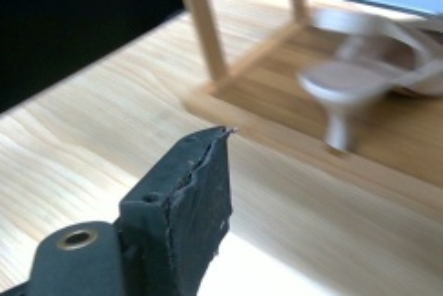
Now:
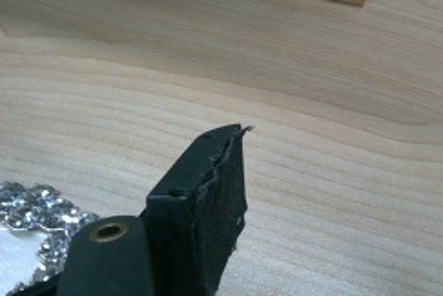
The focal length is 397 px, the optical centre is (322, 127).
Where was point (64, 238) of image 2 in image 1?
out of view
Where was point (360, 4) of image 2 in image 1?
out of view
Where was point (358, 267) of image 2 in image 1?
out of view
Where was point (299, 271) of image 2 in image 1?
out of view
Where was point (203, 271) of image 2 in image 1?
on the gripper
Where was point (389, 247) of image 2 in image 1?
out of view
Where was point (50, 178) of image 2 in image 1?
out of view
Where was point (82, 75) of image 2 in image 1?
out of view
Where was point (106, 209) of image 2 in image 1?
out of view
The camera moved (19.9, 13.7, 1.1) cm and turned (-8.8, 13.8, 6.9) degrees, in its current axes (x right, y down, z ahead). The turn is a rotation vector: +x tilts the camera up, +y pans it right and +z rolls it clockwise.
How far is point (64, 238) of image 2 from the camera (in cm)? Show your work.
Match in image 1: out of view, so can't triangulate
Depth ≈ 13.6 cm
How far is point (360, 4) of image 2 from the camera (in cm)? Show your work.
Match in image 1: out of view, so can't triangulate
Depth ≈ 22.3 cm
